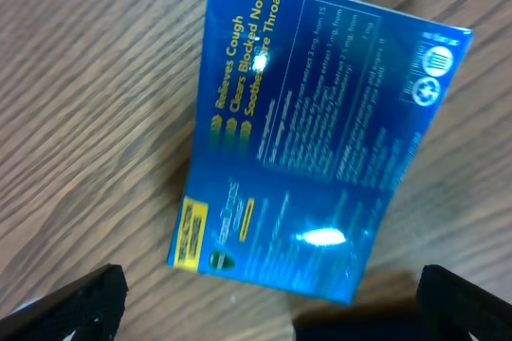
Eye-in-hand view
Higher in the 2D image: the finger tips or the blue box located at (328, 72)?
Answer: The blue box located at (328, 72)
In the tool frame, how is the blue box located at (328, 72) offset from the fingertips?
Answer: 1.9 cm right, then 5.9 cm up, then 2.8 cm forward
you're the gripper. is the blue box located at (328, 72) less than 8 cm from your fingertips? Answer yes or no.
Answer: Yes
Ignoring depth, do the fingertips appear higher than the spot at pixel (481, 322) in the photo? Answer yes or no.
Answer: Yes
